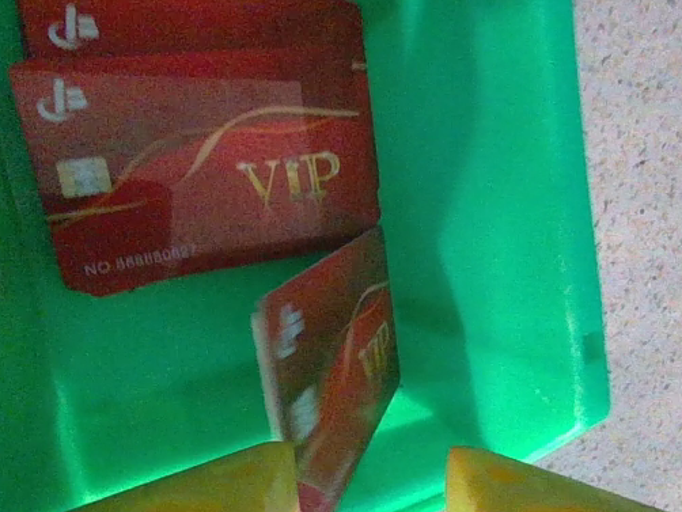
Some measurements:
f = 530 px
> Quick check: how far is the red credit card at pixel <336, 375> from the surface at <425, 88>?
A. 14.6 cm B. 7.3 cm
B.
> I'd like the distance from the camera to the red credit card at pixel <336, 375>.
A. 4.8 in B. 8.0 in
A.
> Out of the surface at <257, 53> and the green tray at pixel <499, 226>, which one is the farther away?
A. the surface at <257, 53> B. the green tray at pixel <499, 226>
A.
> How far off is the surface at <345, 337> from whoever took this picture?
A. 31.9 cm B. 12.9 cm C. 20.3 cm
B.
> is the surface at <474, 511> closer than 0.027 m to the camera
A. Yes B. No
B.
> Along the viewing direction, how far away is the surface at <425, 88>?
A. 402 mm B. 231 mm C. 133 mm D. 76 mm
C.
